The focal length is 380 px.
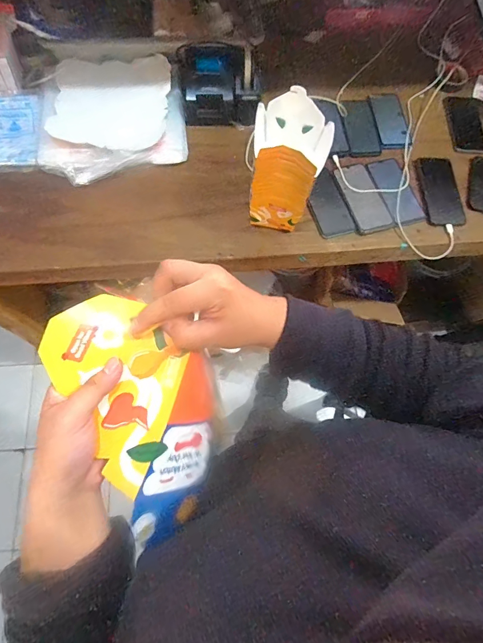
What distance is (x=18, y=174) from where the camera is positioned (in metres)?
0.714

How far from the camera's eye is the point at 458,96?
89.8 centimetres

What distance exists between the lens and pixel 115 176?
729 mm

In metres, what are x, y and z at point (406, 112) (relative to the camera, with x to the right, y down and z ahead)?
(0.377, -0.486, 0.847)

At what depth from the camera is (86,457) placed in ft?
0.994

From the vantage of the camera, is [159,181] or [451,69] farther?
[451,69]

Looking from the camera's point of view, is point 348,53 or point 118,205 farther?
point 348,53

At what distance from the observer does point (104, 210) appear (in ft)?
2.334

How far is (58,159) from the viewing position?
0.721 m

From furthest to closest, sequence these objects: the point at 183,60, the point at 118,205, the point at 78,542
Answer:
the point at 183,60 > the point at 118,205 > the point at 78,542

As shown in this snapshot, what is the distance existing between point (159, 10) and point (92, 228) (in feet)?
1.669

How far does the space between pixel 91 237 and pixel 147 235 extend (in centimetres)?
10.5

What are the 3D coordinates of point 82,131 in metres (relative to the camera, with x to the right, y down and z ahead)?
(-0.328, -0.392, 0.727)

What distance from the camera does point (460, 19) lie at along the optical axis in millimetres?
818

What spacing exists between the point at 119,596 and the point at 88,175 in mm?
685

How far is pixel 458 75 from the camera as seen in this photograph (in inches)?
34.33

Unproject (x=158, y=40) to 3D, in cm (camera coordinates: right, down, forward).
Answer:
(-18.9, -63.9, 79.6)

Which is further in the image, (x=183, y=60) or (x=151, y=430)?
(x=183, y=60)

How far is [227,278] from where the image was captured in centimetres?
31.0

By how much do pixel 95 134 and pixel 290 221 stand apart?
43.8 cm

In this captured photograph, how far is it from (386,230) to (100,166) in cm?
59.2

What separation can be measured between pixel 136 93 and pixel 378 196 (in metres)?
0.566

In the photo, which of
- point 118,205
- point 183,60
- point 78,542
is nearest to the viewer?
point 78,542
